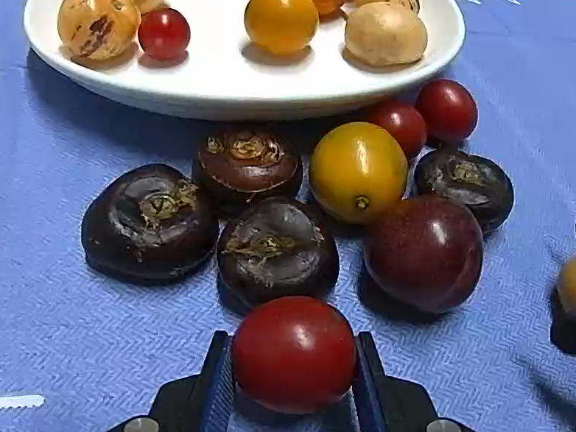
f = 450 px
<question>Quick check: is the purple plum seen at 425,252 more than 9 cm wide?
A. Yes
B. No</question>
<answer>B</answer>
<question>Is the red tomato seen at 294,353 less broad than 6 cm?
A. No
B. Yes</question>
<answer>B</answer>
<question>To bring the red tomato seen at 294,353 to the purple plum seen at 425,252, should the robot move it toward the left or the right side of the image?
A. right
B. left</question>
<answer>A</answer>
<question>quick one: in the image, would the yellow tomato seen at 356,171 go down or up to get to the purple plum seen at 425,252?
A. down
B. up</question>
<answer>A</answer>
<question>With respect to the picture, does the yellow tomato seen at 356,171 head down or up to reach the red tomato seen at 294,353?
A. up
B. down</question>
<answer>B</answer>
